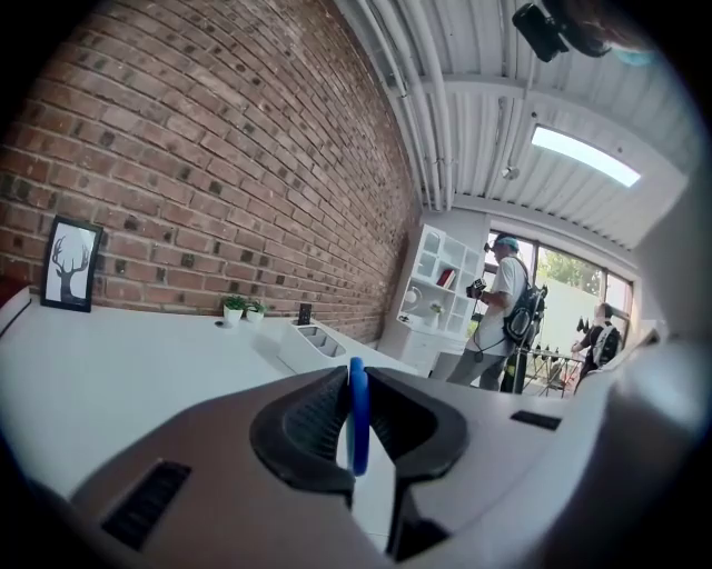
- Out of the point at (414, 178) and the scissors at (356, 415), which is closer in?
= scissors at (356, 415)
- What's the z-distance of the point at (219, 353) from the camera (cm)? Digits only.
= 32.2
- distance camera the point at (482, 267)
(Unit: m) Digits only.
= 2.161
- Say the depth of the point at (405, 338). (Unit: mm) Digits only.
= 1607
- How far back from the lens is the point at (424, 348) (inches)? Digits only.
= 62.0
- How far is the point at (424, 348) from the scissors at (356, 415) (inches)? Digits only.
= 68.9
